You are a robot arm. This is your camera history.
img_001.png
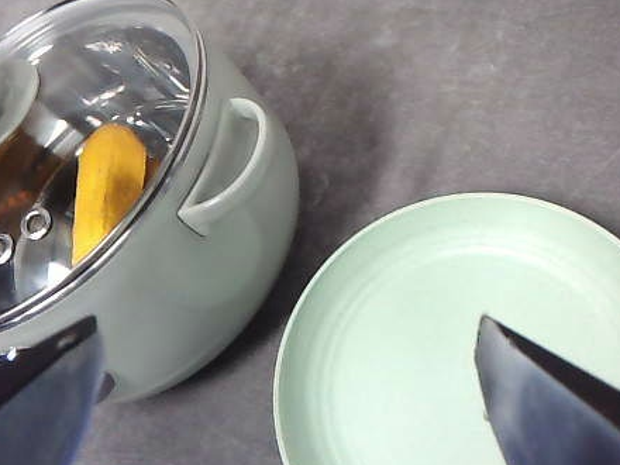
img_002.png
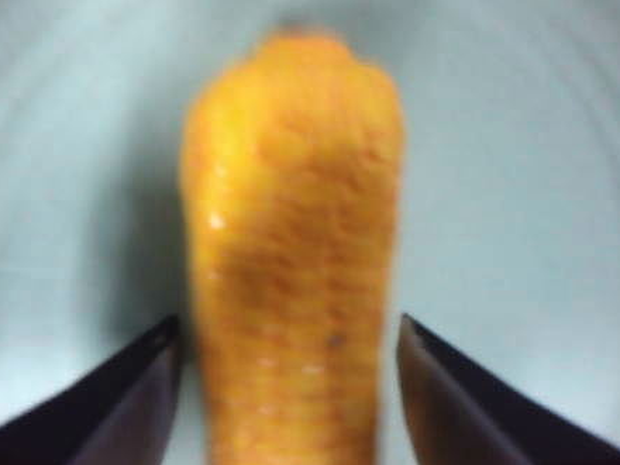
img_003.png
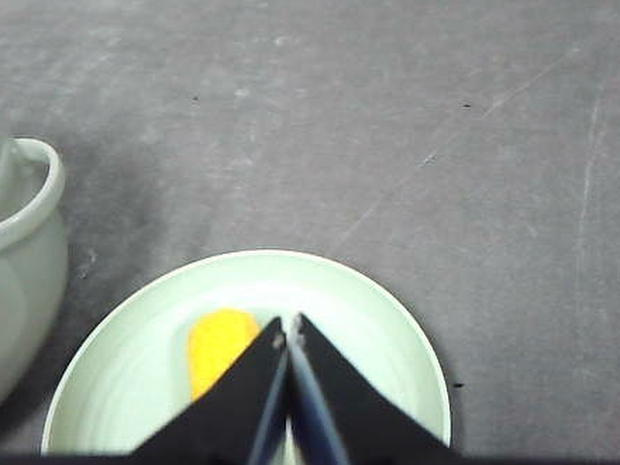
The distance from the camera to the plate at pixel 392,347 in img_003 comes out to 13.7 in.
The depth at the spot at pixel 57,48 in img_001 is 17.2 in.
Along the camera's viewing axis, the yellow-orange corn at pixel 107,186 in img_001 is 15.8 in out.
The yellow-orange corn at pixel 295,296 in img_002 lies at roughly 4.1 in from the camera.
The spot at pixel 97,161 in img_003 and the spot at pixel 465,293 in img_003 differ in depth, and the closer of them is the spot at pixel 465,293 in img_003.
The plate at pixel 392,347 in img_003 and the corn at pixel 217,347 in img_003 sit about 3.7 in from each other.
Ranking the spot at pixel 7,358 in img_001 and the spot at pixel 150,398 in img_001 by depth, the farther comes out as the spot at pixel 150,398 in img_001.
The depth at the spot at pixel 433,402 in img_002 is 4.3 in.
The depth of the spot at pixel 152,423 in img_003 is 13.3 in.
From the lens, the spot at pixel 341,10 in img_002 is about 5.0 in away.
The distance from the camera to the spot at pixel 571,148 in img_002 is 5.6 in.
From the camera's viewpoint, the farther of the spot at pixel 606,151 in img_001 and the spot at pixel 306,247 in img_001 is the spot at pixel 306,247 in img_001.
